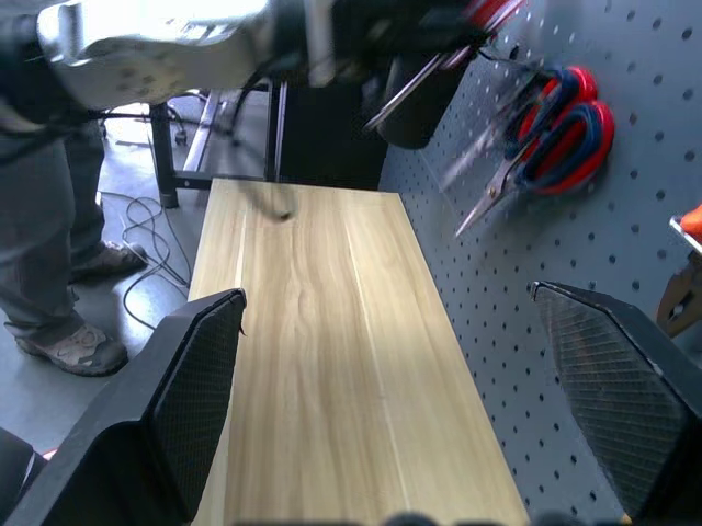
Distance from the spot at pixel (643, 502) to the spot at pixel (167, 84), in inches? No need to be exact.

11

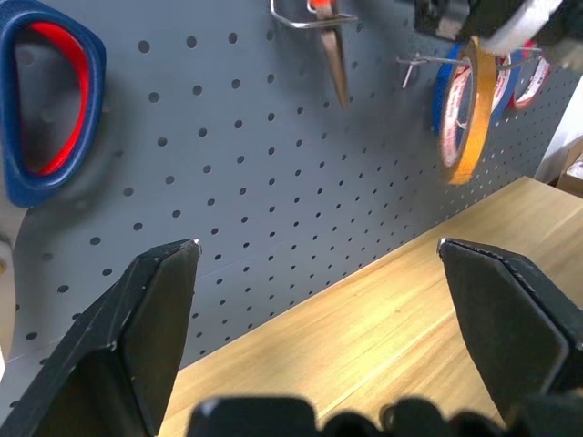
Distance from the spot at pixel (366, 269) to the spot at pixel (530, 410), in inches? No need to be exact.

14

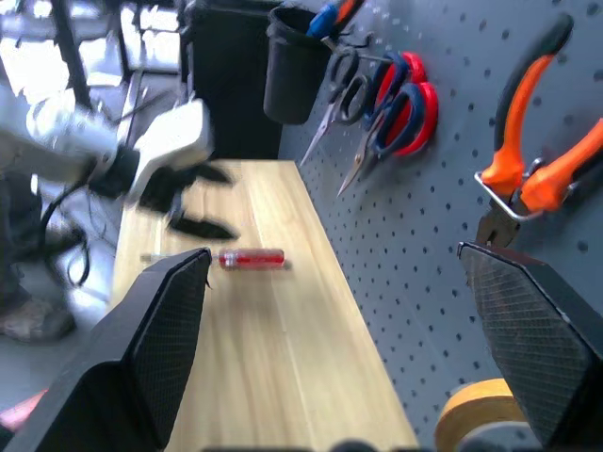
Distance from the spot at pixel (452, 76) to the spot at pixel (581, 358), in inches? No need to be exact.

10

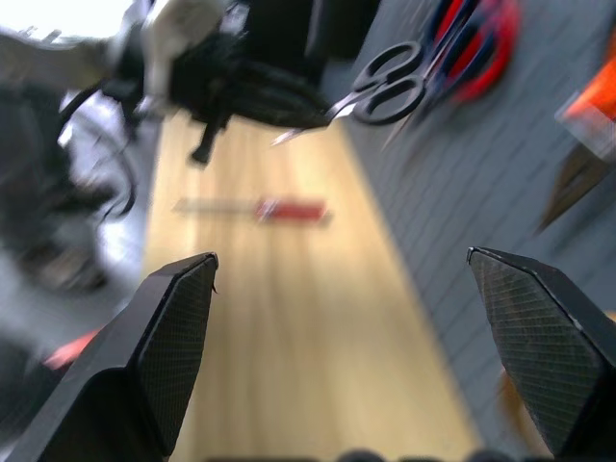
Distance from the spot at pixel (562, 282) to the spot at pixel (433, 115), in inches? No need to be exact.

13

